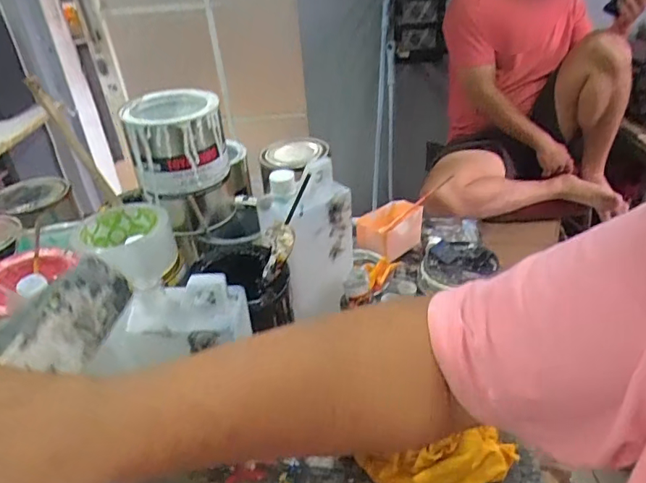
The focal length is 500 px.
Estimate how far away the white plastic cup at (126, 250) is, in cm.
53.6
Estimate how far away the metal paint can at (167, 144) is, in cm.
57.3
